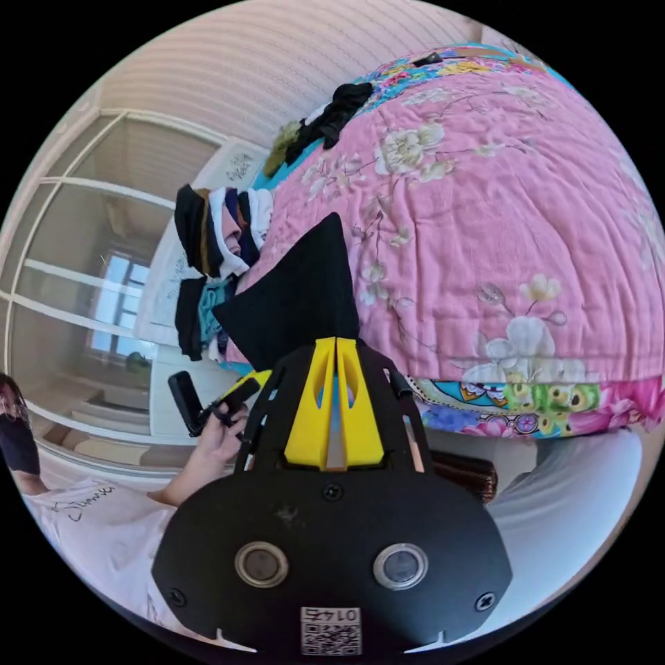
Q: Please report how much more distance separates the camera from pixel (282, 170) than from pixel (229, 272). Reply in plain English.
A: by 143 millimeters
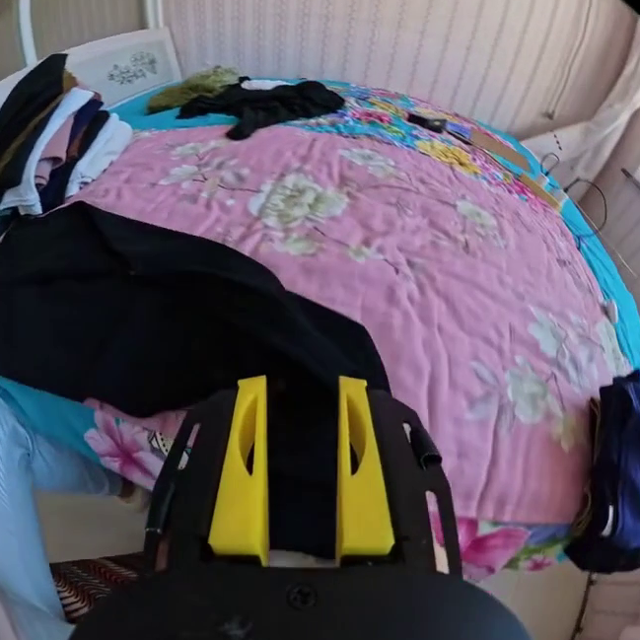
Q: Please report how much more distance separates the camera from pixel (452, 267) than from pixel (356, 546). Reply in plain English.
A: by 315 millimeters
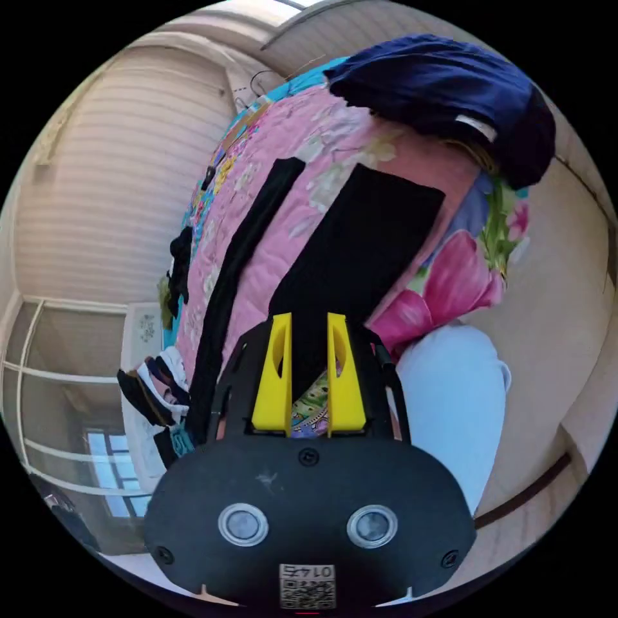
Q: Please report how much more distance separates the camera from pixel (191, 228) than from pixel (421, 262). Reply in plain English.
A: by 680 millimeters
